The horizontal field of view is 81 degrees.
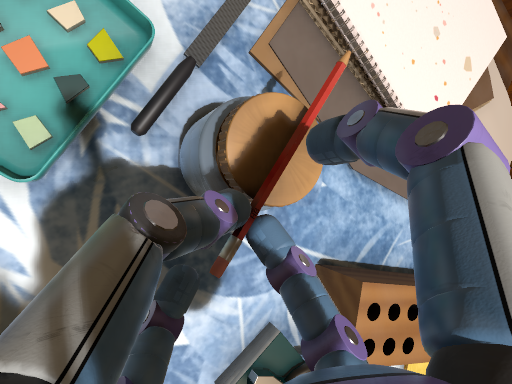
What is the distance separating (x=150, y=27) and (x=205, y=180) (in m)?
0.129

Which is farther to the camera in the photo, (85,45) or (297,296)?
(85,45)

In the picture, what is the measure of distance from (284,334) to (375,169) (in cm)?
21.5

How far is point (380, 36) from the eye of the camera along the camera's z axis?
0.325 metres

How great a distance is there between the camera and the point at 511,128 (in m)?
0.519

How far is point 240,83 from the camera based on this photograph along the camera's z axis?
289 mm

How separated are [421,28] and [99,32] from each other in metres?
0.345

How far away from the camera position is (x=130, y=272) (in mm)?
73

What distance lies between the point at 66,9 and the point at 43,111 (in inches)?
2.97

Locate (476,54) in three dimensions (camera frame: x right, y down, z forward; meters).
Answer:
(0.296, -0.185, 0.405)

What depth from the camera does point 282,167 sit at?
0.585ft

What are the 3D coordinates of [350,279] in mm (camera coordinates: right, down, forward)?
(90, 83, 286)

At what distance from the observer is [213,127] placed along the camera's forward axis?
0.664 ft

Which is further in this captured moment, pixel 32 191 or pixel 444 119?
pixel 32 191

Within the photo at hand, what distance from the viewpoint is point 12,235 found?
214mm

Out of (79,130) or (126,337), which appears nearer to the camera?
(126,337)

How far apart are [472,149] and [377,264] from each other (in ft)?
1.106

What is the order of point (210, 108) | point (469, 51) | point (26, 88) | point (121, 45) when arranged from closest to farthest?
point (26, 88), point (121, 45), point (210, 108), point (469, 51)

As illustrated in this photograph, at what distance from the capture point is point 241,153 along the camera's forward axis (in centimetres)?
18.1

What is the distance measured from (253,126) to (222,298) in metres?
0.177

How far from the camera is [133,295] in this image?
0.070 meters

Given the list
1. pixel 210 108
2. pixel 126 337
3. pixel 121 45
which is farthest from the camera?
pixel 210 108

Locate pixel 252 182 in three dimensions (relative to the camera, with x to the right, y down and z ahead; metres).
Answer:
(-0.002, -0.006, 0.185)
